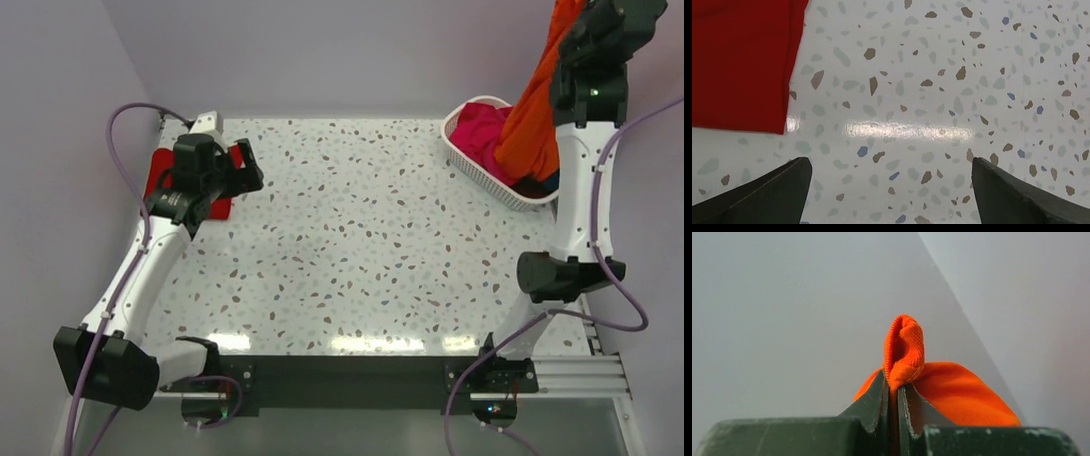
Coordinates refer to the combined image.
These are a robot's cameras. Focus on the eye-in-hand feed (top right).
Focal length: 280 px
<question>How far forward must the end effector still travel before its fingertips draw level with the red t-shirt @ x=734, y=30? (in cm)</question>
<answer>20.7</answer>
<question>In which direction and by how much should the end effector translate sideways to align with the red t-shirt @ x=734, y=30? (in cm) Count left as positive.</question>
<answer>18.8</answer>
